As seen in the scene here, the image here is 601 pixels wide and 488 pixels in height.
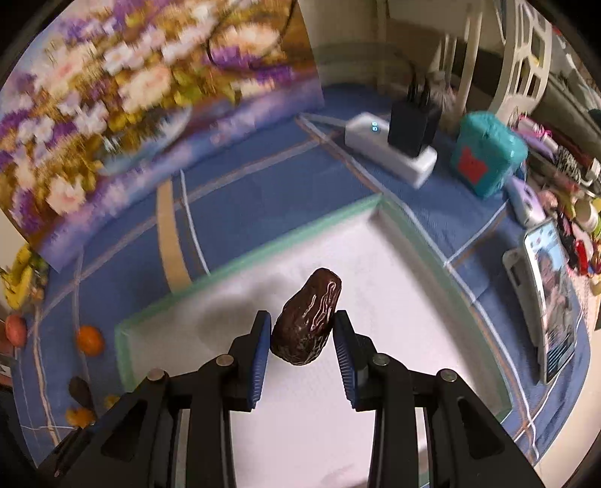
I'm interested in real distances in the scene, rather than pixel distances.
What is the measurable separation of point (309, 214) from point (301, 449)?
21.3 cm

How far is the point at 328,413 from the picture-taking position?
5.73 inches

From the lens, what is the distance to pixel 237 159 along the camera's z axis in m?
0.283

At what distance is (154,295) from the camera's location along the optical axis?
0.670 ft

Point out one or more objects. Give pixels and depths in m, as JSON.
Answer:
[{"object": "date", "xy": [306, 322], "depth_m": 0.115}]

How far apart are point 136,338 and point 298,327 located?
0.185 metres

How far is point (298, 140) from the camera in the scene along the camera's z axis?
0.937 ft

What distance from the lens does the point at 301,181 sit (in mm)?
248

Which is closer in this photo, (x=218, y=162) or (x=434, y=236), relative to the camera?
(x=434, y=236)

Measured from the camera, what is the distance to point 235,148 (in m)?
0.296

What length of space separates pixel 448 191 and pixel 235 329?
0.269 metres

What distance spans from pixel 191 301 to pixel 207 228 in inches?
3.26

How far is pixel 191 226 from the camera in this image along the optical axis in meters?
0.236

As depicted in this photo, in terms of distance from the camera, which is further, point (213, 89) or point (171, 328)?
point (213, 89)

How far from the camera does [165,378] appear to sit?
6.6 cm

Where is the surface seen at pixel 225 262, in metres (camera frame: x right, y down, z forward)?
(-0.070, 0.005, 0.210)

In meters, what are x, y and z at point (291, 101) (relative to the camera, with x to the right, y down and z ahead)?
(-0.012, -0.237, 0.294)

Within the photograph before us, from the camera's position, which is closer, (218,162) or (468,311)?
(468,311)
